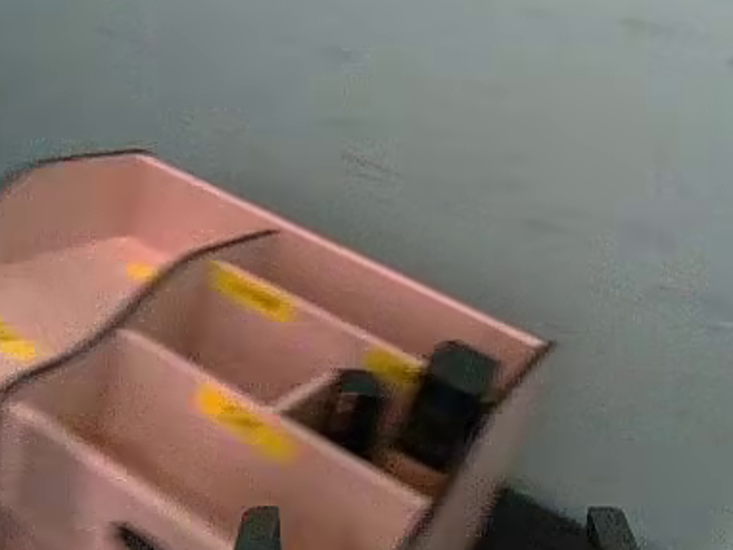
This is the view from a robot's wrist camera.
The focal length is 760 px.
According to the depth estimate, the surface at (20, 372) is 307 millimeters from the camera.
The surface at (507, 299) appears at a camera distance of 469 millimeters.
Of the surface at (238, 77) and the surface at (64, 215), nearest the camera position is the surface at (64, 215).
